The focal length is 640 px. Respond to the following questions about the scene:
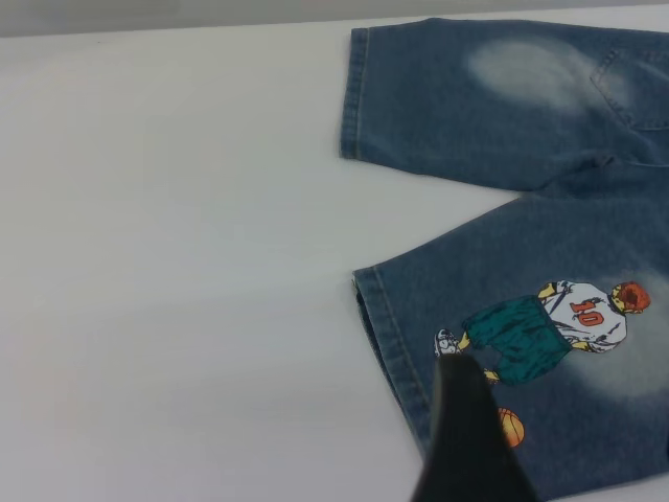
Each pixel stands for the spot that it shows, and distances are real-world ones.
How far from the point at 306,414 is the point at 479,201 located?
9.58 inches

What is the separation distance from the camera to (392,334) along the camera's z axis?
0.484 meters

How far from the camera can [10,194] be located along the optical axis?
0.565m

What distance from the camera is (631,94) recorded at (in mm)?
633

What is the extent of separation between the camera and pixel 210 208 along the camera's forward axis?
0.558m

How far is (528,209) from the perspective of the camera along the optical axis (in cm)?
54.7

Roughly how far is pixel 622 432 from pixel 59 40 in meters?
0.654

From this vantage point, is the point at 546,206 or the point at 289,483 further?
the point at 546,206

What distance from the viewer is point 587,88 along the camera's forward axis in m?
0.638

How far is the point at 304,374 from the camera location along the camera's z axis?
0.468 meters

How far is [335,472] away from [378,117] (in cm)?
34.0

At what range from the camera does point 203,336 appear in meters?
0.486

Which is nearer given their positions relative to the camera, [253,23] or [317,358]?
[317,358]

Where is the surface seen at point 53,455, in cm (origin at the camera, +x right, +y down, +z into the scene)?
(-19.3, 13.2, 43.4)

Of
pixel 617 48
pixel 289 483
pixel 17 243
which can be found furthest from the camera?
pixel 617 48

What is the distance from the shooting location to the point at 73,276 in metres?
0.516

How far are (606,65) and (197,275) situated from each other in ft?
1.521

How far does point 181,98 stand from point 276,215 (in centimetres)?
18.0

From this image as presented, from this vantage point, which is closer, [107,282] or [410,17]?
[107,282]

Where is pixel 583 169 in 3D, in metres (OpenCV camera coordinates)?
(0.210, -0.077, 0.560)

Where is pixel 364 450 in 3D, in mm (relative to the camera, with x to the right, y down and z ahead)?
(15, 130, 436)

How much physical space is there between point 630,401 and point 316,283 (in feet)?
0.801

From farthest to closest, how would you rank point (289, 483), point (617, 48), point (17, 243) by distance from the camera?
1. point (617, 48)
2. point (17, 243)
3. point (289, 483)
